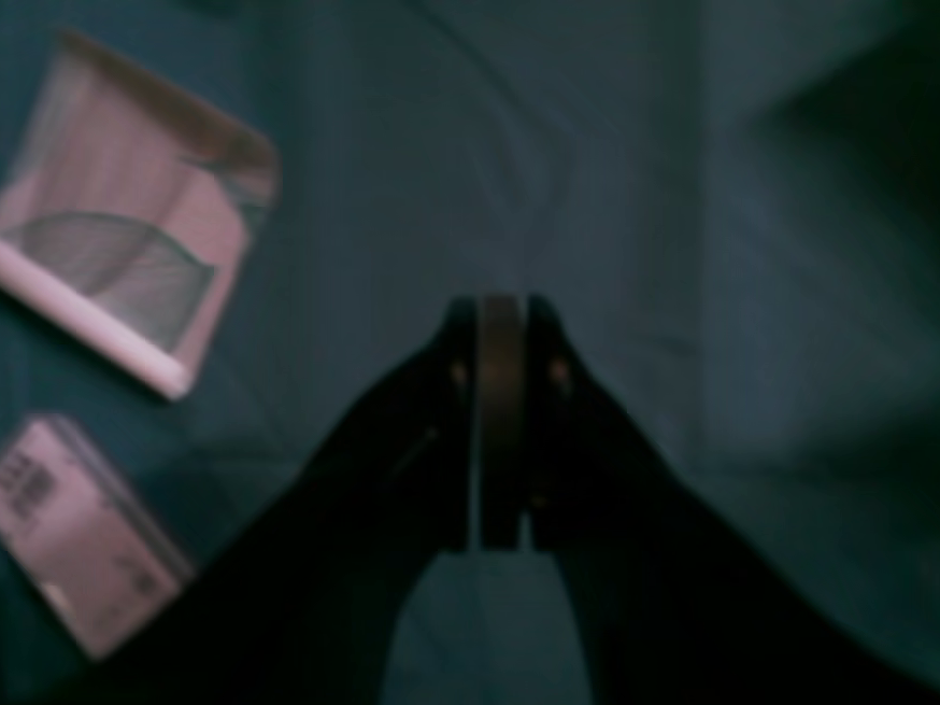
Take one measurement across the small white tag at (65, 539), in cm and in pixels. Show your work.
True size ≈ 4.9 cm
Endpoints: (25, 571), (128, 490)
Size in the image = sqrt((128 - 25)^2 + (571 - 490)^2) = 131 px
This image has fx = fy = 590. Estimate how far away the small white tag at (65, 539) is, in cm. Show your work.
Distance from the camera = focal length * true size / size in the image = 590 * 4.9 / 131 = 22.1 cm
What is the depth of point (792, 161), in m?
0.168
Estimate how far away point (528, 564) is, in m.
0.189
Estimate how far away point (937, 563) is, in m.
0.157
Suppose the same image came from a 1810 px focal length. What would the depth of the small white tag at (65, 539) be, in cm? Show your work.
Distance from the camera = focal length * true size / size in the image = 1810 * 4.9 / 131 = 67.7 cm
